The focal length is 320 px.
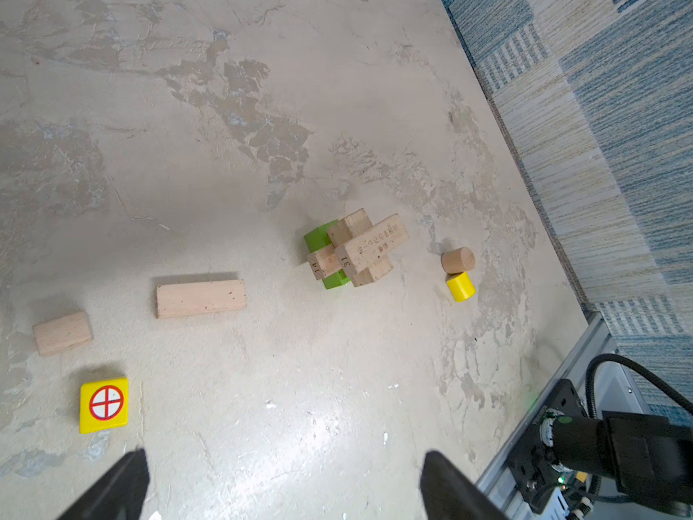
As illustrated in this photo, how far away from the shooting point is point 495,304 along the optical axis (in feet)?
1.75

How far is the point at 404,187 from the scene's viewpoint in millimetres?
472

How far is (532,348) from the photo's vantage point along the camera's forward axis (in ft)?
1.85

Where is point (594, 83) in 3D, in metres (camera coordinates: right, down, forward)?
(0.402, -0.276, 0.621)

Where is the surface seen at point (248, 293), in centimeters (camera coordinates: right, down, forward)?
(-9.5, 3.0, 29.6)

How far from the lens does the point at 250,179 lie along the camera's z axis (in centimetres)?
32.5

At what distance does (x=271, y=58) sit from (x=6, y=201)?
0.31 metres

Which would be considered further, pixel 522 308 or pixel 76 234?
pixel 522 308

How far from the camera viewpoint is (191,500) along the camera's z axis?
233 millimetres

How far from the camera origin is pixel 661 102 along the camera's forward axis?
1.913 feet

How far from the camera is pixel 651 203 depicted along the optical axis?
0.63 meters

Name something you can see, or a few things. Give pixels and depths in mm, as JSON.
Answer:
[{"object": "green oblong block", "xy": [315, 239], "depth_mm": 338}, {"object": "wood block tower", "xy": [355, 255], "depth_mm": 270}]

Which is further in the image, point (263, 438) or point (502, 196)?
point (502, 196)

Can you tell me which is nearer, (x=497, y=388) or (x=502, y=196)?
(x=497, y=388)

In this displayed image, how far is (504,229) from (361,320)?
1.158 feet

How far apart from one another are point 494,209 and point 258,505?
0.53 m

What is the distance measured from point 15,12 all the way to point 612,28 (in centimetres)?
78.9

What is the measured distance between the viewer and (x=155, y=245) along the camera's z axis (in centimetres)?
25.3
